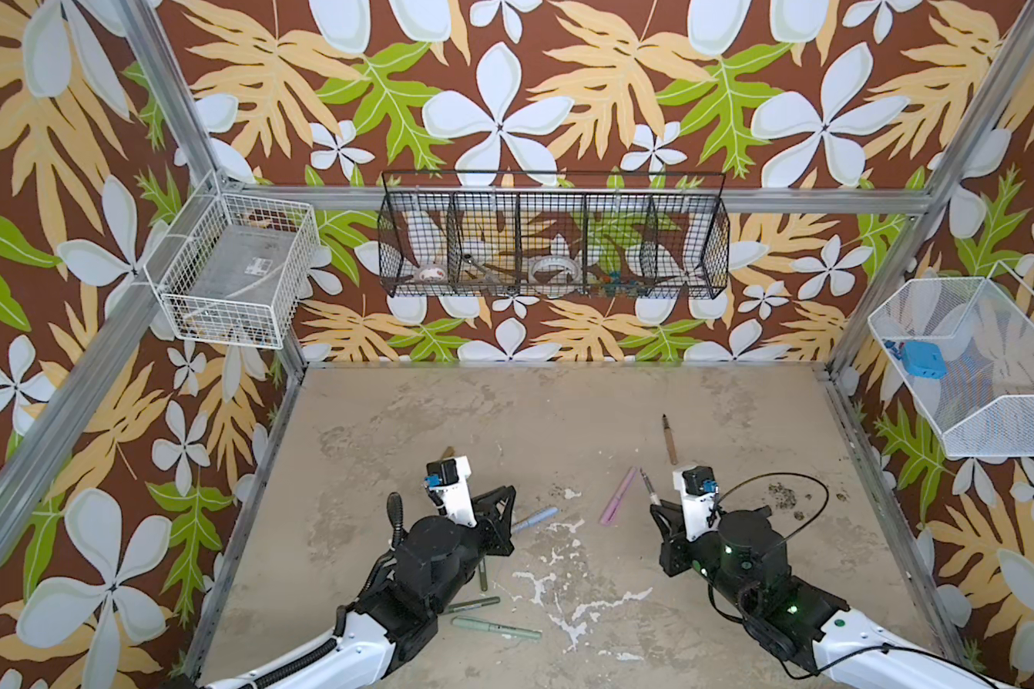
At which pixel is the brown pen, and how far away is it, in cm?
(669, 443), 109.6 cm
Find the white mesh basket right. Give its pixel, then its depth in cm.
(998, 378), 82.2 cm
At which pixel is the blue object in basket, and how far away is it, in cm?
(921, 358), 87.5 cm
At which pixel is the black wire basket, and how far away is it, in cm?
(521, 233), 98.4 cm
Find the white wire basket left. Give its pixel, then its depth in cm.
(236, 270), 87.7 cm
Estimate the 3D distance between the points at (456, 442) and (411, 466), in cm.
9.8
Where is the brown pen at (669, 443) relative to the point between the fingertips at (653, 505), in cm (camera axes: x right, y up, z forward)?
8.7, 8.1, 27.4
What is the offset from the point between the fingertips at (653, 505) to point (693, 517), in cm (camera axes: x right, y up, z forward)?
2.8, 0.1, -10.7
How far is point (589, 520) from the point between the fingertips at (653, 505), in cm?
19.0
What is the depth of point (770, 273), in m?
1.095
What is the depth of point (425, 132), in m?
0.877
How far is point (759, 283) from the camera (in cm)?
109.7
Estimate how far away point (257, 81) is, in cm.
81.7
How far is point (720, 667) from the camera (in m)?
0.842
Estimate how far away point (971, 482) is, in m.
0.875
